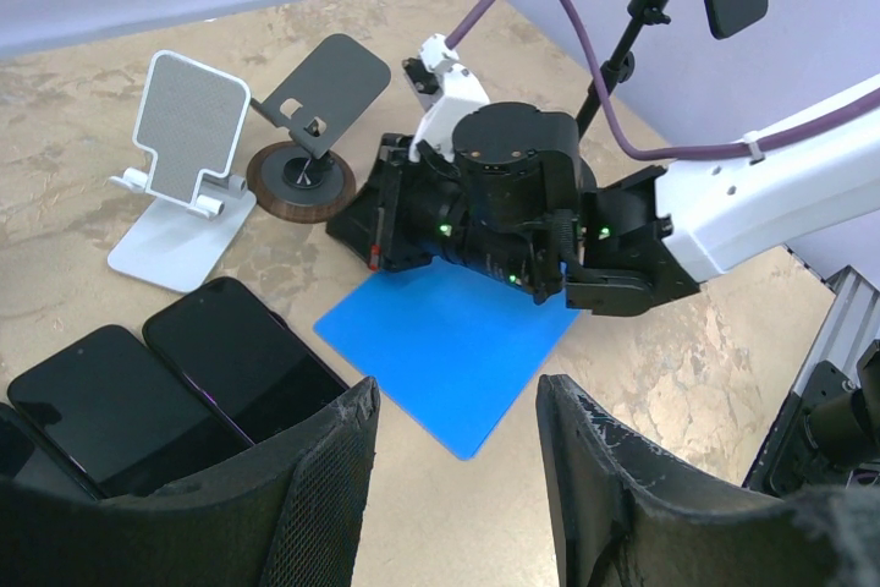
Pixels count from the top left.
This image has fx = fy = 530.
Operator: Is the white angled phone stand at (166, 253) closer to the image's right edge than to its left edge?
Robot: No.
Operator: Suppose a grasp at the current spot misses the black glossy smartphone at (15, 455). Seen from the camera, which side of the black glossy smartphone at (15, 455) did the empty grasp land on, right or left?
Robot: Right.
